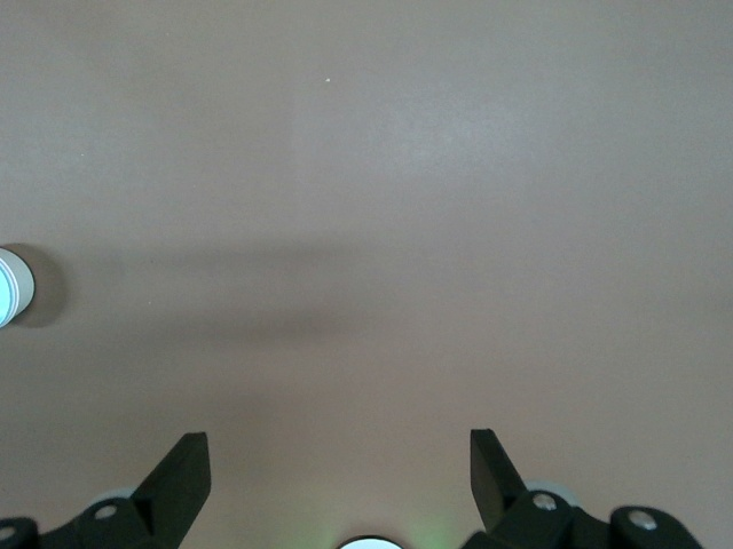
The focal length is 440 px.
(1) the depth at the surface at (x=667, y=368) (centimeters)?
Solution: The surface at (x=667, y=368) sits about 63.4 cm away.
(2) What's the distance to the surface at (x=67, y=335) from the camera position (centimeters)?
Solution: About 63.2 cm from the camera.
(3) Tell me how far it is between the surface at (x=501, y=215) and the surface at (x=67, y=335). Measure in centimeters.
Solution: It's about 63.5 cm.
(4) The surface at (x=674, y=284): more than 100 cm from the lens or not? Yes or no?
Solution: No.
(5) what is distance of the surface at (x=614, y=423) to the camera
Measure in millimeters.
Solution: 652 mm.
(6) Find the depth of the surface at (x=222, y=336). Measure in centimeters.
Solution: Close to 63.1 cm.
